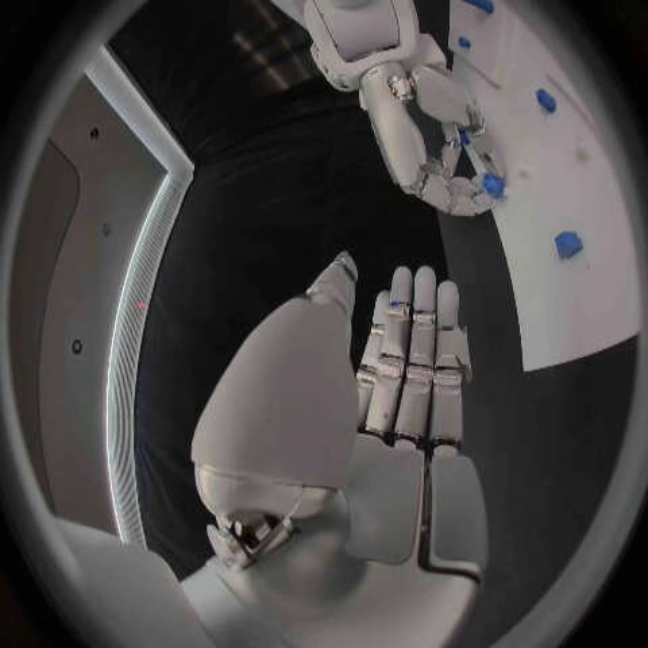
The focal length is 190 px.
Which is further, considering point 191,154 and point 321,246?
point 191,154

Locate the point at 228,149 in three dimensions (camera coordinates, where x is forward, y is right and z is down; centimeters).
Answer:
(110.9, -79.8, -113.8)

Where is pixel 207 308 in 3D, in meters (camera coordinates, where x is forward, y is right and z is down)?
(0.775, -0.576, -0.062)

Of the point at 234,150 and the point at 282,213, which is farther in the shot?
the point at 234,150

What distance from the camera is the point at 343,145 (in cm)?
84.0

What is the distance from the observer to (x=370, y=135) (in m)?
0.819

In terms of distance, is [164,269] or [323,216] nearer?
[323,216]

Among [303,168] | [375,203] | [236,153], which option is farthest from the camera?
[236,153]

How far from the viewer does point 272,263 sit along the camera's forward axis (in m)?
0.746

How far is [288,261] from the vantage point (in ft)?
2.394

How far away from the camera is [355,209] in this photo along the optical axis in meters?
0.710

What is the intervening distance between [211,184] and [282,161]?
0.606 metres

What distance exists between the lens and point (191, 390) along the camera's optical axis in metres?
0.698

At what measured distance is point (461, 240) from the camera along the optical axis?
0.894ft

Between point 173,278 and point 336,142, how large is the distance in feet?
3.858

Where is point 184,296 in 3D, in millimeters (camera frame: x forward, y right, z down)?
(834, -790, -125)

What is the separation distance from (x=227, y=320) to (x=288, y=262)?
33.3 centimetres

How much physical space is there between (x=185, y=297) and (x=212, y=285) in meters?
0.214

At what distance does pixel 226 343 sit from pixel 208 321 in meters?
0.152

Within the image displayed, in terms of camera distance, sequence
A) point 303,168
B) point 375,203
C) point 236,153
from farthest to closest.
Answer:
point 236,153 > point 303,168 > point 375,203

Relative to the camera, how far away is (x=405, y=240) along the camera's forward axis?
0.624 metres

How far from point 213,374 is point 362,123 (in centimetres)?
137.0

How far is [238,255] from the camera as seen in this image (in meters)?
0.802
